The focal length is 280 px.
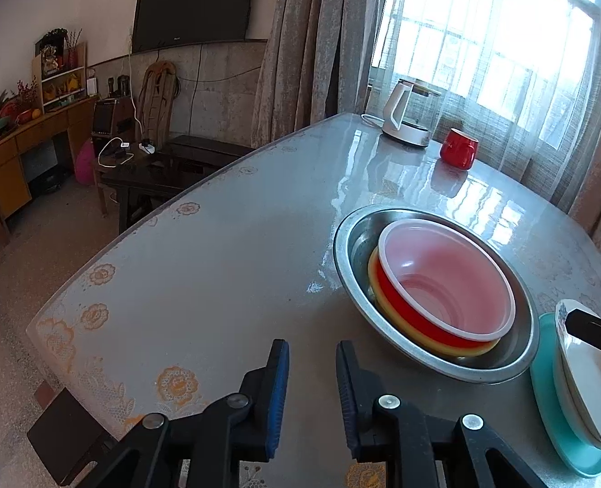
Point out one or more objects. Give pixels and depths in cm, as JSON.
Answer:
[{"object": "nested bowls", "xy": [446, 289], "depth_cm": 22.2}]

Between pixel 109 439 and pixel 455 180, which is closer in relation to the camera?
pixel 109 439

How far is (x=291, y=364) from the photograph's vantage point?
16.6cm

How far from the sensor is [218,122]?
145.5 cm

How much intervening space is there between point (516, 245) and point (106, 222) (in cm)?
195.1

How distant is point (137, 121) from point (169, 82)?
1.234 ft

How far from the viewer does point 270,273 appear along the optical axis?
0.229 meters

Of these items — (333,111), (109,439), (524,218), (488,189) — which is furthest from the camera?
(333,111)

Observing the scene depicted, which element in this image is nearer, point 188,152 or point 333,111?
point 333,111

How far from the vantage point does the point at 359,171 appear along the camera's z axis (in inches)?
17.21

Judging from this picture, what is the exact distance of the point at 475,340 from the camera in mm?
129

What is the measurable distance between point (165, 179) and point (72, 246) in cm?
82.9

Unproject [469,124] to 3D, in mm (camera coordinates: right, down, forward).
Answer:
(690, -522, 927)

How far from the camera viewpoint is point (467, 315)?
0.194 metres

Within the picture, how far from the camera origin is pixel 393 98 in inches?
22.50

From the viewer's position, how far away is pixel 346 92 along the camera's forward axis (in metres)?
0.986

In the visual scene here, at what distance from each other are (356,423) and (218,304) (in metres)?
0.152

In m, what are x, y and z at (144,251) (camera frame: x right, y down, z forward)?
(-0.145, 0.004, 0.230)
